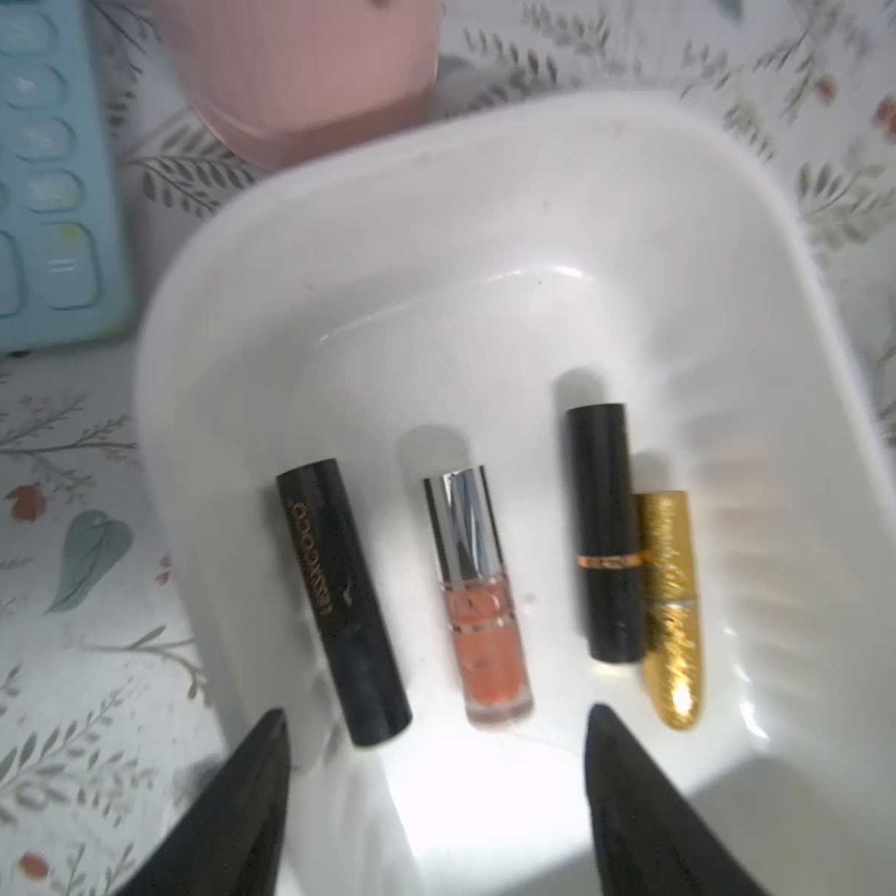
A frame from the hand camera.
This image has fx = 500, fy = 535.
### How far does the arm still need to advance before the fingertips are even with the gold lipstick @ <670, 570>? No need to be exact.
6 cm from the fingertips.

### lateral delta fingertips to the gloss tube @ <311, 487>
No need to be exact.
Something like 4 cm to the left.

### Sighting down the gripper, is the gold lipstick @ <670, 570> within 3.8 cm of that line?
No.

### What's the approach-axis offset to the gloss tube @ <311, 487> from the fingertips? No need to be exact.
6 cm more.

